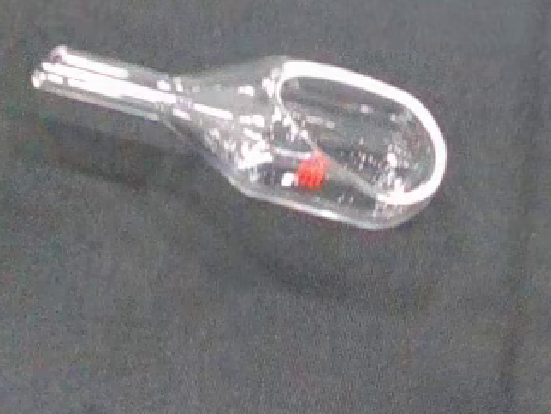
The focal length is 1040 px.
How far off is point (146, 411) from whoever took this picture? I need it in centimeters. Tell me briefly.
The distance between the lens and point (146, 411) is 23.9 centimeters.

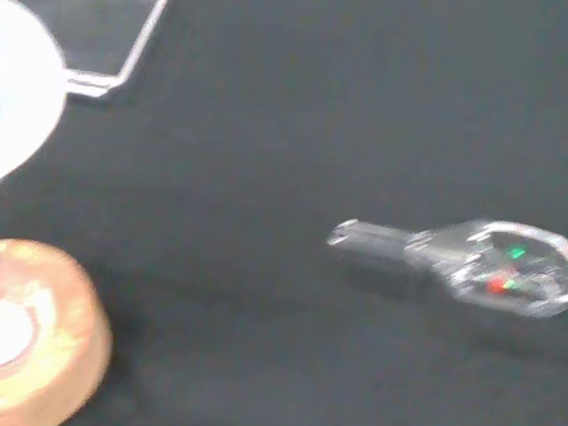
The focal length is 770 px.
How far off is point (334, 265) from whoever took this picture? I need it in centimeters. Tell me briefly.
The distance between the lens and point (334, 265) is 34.8 centimeters.

